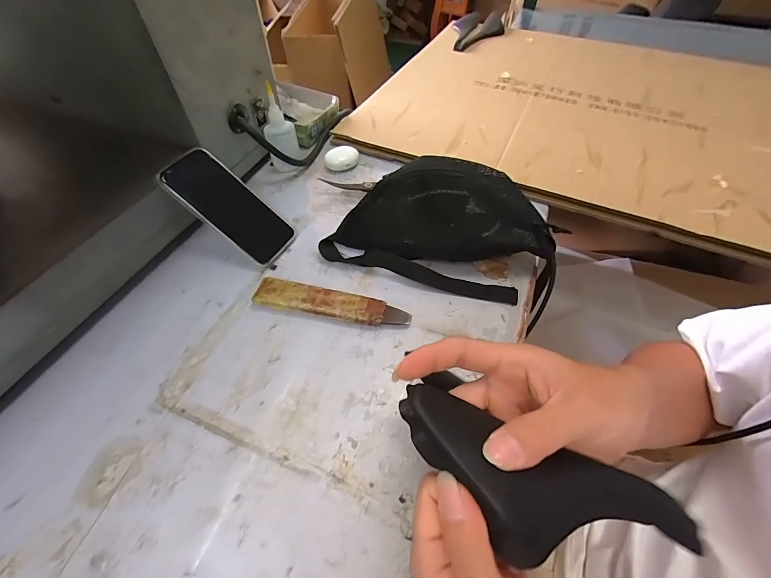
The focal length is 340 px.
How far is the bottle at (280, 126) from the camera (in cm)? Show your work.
Opposite edges: (266, 81), (289, 172)
True span across the view: about 14.7 cm
Apparent span = sqrt((289 - 266)^2 + (172 - 81)^2) = 94 px
Distance from the camera = focal length * true span / apparent span = 340 * 14.7 / 94 = 53.2 cm
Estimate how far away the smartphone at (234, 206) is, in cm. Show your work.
Opposite edges: (174, 161), (281, 252)
True span across the view: about 18.8 cm
Apparent span = sqrt((281 - 174)^2 + (252 - 161)^2) = 140 px
Distance from the camera = focal length * true span / apparent span = 340 * 18.8 / 140 = 45.7 cm
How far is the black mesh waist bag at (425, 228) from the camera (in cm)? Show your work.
Opposite edges: (350, 210), (554, 285)
True span across the view: about 27.3 cm
Apparent span = sqrt((554 - 350)^2 + (285 - 210)^2) = 217 px
Distance from the camera = focal length * true span / apparent span = 340 * 27.3 / 217 = 42.8 cm
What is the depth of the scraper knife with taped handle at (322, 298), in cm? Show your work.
Opposite edges: (256, 289), (410, 318)
True span across the view: about 19.0 cm
Apparent span = sqrt((410 - 256)^2 + (318 - 289)^2) = 157 px
Distance from the camera = focal length * true span / apparent span = 340 * 19.0 / 157 = 41.1 cm
